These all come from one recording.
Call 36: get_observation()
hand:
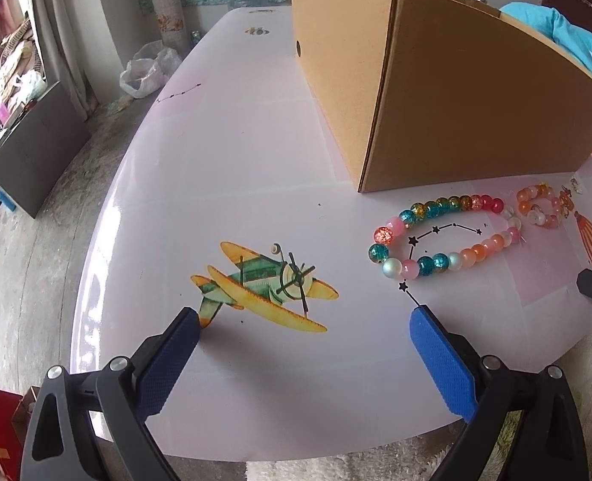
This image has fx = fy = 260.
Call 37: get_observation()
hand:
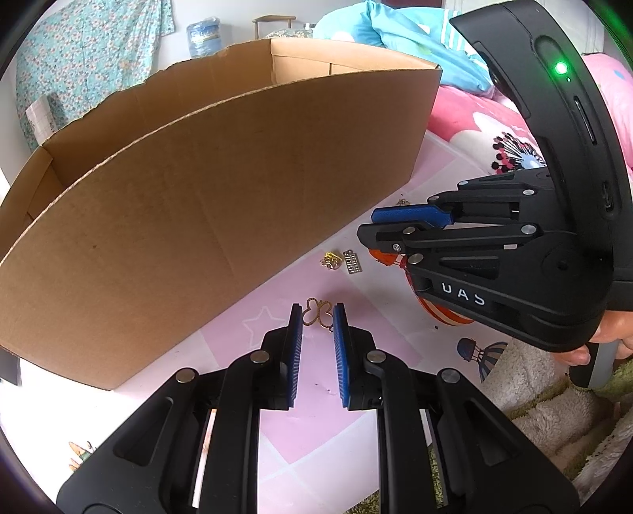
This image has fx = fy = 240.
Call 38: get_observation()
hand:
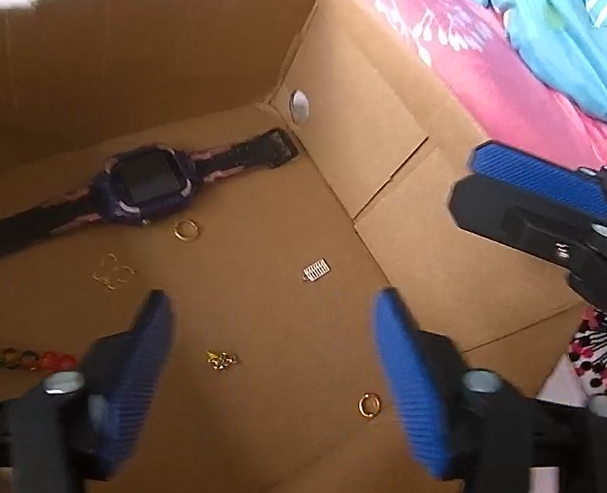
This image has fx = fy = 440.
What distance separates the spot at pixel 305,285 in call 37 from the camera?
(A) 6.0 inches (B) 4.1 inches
A
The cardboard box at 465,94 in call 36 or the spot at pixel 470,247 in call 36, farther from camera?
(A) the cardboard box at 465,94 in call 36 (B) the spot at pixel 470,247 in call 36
B
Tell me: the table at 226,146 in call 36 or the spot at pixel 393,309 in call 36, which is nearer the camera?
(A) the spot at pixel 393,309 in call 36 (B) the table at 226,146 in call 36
A
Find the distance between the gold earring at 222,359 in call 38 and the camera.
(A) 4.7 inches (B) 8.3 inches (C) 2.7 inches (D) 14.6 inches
B
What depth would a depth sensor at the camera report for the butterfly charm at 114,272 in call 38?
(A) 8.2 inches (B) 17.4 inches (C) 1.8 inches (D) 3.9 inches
A
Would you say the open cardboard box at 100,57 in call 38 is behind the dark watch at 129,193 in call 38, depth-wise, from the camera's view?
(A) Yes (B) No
B
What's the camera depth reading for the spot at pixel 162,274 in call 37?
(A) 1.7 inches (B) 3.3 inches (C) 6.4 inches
B
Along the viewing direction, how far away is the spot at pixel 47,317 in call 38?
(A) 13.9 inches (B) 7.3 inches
B
